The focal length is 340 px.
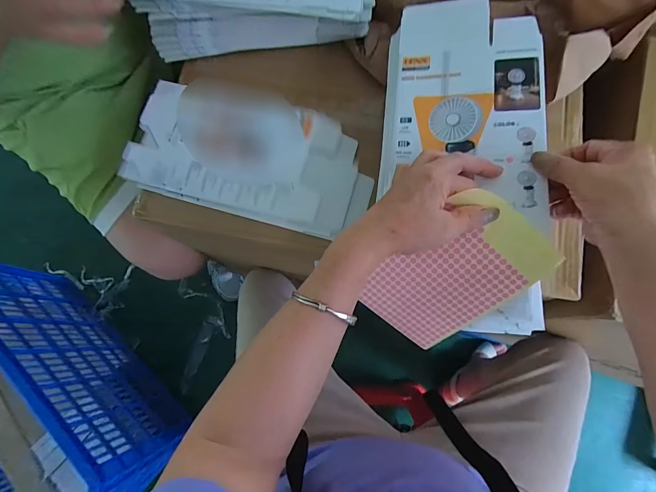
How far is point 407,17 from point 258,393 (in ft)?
1.431

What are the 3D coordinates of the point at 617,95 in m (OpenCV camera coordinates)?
(0.394, -0.204, 0.463)

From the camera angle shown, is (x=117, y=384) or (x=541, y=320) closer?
(x=541, y=320)

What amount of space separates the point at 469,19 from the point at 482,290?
0.303m

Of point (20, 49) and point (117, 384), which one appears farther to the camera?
point (117, 384)

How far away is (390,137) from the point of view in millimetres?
374

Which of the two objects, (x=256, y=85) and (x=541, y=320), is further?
(x=256, y=85)

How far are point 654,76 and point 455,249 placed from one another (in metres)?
0.403

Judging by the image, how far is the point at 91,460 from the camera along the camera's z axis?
643 millimetres

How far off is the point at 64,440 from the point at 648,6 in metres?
1.084

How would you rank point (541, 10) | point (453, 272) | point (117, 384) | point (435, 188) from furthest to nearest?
1. point (117, 384)
2. point (541, 10)
3. point (453, 272)
4. point (435, 188)

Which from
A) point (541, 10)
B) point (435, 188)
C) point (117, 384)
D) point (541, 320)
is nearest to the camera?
point (435, 188)

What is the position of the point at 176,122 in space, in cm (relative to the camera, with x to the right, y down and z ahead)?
(-20.2, -16.5, 45.5)

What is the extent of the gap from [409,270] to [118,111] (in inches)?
22.58

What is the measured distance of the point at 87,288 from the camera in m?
1.157

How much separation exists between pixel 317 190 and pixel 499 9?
331 mm

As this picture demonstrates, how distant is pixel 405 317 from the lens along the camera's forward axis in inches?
14.23

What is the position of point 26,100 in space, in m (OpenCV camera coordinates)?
(-0.435, -0.210, 0.493)

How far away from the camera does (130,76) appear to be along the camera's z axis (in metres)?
0.589

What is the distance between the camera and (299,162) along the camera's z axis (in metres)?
0.435

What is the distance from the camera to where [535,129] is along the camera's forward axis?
0.329m

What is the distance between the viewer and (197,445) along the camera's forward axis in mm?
257

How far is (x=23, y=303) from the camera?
34.69 inches
